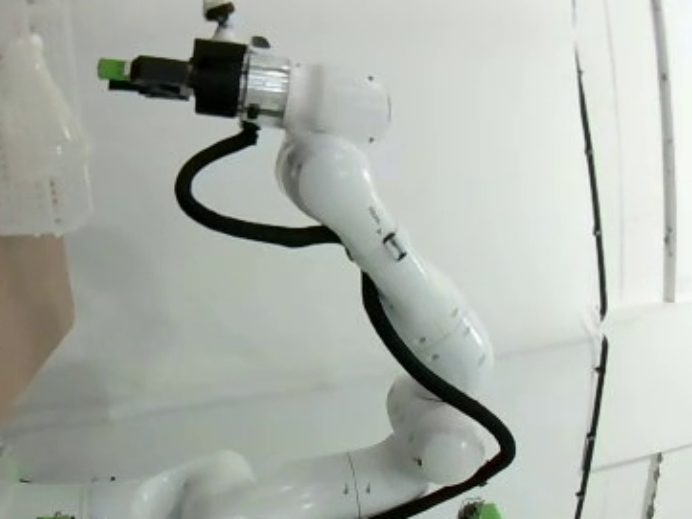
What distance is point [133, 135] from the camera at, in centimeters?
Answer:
Roughly 152.3 centimeters from the viewpoint.
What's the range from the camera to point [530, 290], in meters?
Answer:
Point [530, 290] sits about 1.718 meters away.
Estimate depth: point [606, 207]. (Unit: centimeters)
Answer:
About 168.9 centimeters.
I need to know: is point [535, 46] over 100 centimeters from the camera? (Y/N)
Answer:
Y
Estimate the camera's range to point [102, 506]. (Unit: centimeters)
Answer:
89.4 centimeters, roughly.
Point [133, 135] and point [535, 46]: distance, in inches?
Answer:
Estimated: 38.1 inches.
